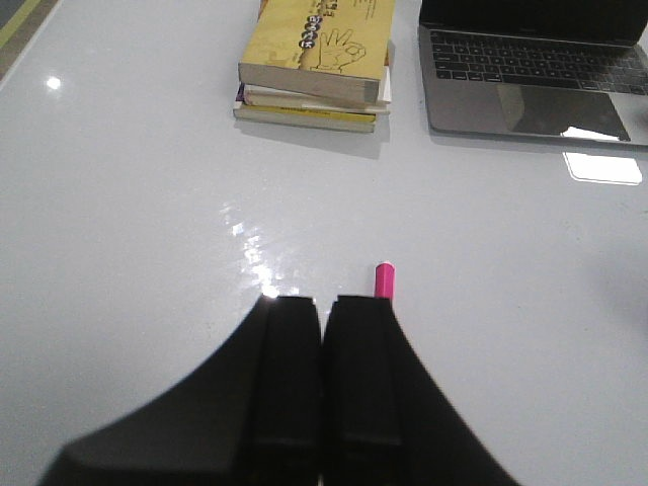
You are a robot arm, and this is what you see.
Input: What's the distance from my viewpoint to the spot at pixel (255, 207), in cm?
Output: 46.7 cm
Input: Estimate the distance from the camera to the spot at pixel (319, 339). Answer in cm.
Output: 10.1 cm
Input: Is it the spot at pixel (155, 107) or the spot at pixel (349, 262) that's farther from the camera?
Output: The spot at pixel (155, 107)
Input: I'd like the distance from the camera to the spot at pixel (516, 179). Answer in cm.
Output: 51.3 cm
